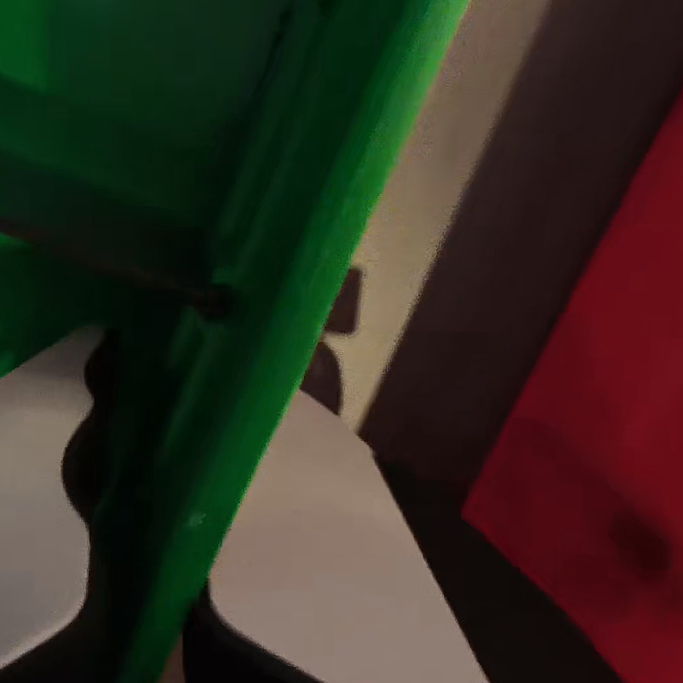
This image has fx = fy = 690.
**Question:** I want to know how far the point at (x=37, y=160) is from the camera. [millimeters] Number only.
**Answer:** 146

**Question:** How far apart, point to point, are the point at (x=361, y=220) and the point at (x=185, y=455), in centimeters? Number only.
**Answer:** 3.6

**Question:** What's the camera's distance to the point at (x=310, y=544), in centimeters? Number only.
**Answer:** 8.2

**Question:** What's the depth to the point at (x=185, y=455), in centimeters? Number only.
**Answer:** 8.4

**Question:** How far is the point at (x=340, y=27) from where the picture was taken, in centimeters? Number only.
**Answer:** 8.8

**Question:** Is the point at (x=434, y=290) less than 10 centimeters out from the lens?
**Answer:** no

